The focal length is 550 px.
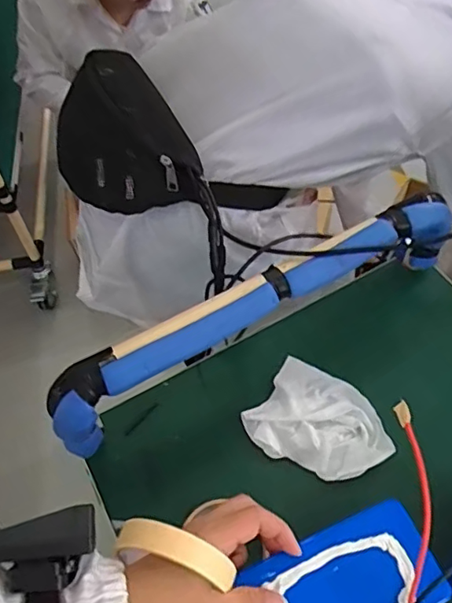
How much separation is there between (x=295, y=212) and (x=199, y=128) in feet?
0.574

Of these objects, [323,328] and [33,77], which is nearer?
[323,328]

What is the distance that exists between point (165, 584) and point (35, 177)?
129.4cm

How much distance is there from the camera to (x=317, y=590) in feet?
1.306

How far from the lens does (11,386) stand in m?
1.522

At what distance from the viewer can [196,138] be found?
0.605 m

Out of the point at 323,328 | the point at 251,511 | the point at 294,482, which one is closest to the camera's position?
the point at 251,511

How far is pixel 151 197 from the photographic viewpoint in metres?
0.615

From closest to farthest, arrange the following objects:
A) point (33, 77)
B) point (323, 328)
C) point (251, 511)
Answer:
1. point (251, 511)
2. point (323, 328)
3. point (33, 77)

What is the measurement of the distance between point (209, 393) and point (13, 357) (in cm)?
105.6

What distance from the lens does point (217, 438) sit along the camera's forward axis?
24.26 inches

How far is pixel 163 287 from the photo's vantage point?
0.715 meters

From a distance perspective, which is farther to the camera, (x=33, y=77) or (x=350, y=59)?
(x=33, y=77)

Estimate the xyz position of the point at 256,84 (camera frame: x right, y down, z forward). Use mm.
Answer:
(35, -244, 605)

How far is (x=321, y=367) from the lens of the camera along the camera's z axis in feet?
2.170

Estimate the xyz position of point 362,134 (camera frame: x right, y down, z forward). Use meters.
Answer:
(0.161, -0.196, 0.637)

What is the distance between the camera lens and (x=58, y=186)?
4.660ft

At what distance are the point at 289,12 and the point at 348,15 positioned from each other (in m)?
0.067

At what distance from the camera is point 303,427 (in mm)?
588

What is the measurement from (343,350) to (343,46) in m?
0.353

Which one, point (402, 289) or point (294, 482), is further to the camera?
point (402, 289)

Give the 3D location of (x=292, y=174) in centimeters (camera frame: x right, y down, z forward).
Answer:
(7.8, -14.9, 63.6)

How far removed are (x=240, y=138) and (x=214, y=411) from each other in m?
0.310
